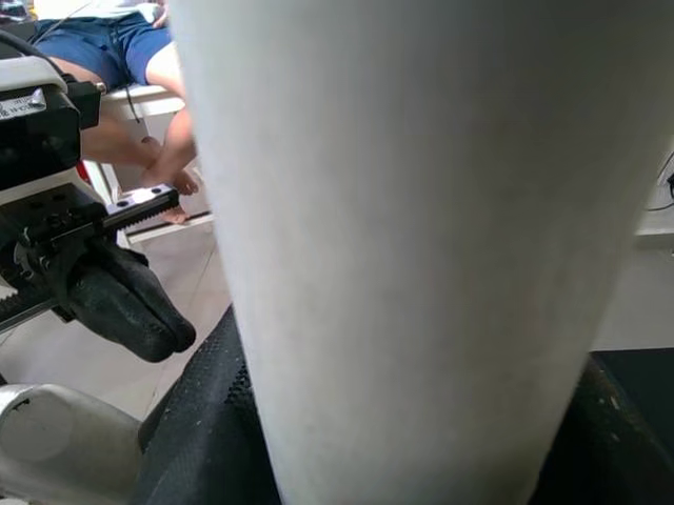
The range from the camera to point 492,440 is 6 cm.
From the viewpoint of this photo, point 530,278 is 5 cm away.
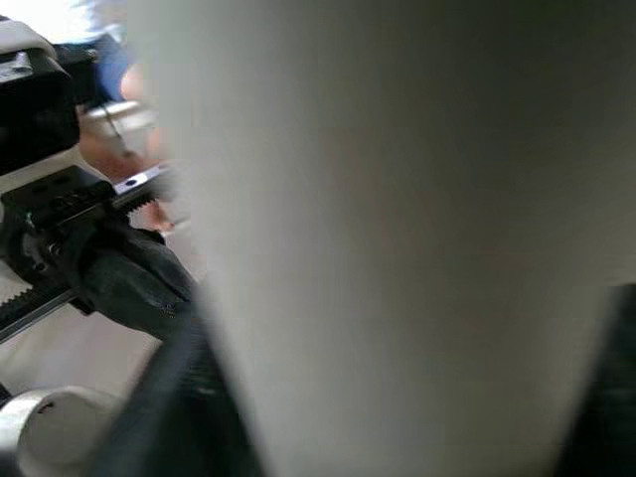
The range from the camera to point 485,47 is 4 cm.
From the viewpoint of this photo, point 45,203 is 14 cm away.
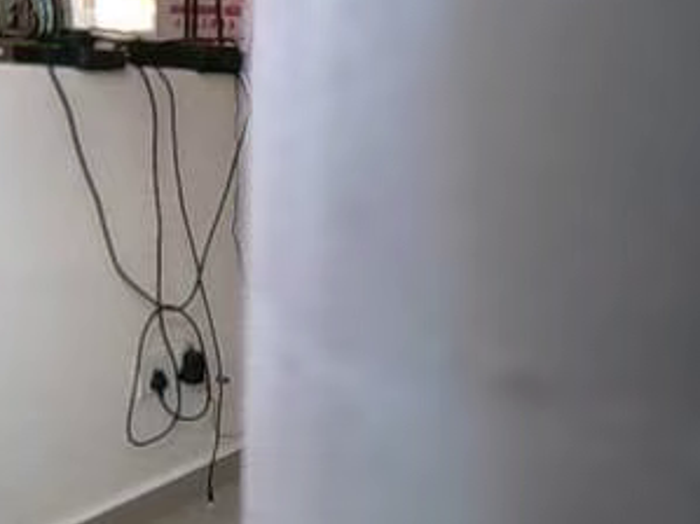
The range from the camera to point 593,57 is 6 cm.
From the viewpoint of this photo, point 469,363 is 6 cm away.
